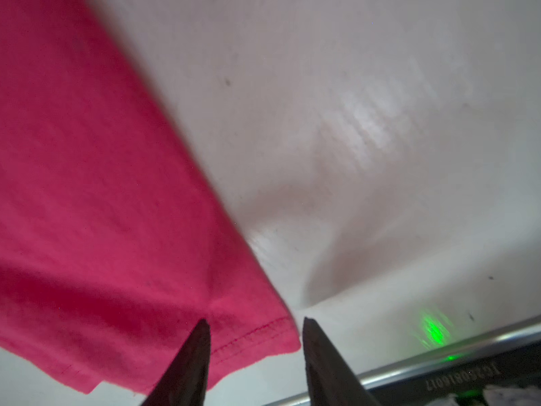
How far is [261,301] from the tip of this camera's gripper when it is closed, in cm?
1.4

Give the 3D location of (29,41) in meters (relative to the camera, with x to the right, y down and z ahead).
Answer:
(-0.065, -0.041, 0.057)

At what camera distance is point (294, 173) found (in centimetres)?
7.4

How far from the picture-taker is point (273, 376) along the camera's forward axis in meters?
0.142

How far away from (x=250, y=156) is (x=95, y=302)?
11.3 centimetres

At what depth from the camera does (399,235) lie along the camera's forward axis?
0.084 meters

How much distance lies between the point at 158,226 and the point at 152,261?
0.061ft

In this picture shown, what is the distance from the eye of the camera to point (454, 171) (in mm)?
71

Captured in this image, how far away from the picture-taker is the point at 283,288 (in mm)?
102

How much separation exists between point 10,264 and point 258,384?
0.149 metres

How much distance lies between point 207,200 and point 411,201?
0.227ft

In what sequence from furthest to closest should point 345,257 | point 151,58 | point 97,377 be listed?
point 97,377, point 345,257, point 151,58

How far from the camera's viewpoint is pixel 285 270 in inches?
3.78

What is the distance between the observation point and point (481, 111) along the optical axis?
0.062m

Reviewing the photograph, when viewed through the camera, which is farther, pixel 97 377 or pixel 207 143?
pixel 97 377

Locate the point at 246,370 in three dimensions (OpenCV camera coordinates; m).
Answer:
(-0.015, 0.095, 0.138)

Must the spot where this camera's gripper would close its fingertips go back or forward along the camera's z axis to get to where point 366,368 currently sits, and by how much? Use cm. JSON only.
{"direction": "forward", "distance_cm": 3.4}

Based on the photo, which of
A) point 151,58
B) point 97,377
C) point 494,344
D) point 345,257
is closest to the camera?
point 151,58

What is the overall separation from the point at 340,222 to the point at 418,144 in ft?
0.105

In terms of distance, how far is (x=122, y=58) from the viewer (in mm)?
59

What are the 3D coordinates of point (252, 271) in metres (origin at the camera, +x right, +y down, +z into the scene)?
(-0.008, 0.027, 0.097)

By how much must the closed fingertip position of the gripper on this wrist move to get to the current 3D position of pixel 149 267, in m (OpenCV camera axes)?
(-0.047, -0.023, 0.003)

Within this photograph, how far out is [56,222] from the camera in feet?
0.275

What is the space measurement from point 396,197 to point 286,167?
0.121ft

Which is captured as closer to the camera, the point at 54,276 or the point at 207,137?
the point at 207,137

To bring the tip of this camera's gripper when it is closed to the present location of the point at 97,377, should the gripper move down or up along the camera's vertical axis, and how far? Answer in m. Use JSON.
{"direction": "down", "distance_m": 0.055}

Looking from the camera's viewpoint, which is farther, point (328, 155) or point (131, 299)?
point (131, 299)
